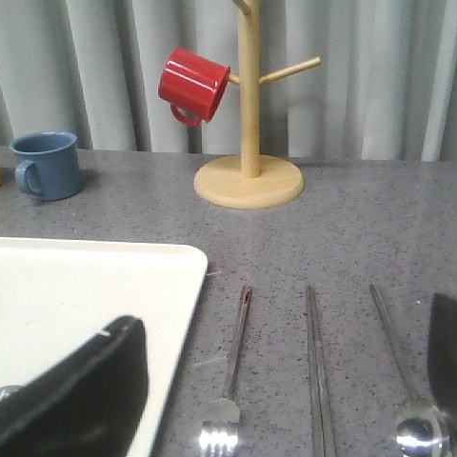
Query: How far the fingers are from the metal utensil located at [218, 440]? A rough figure will do. Use a full sentence.
Result: The straight-line distance between the gripper tips and the metal utensil located at [218, 440] is 23 centimetres.
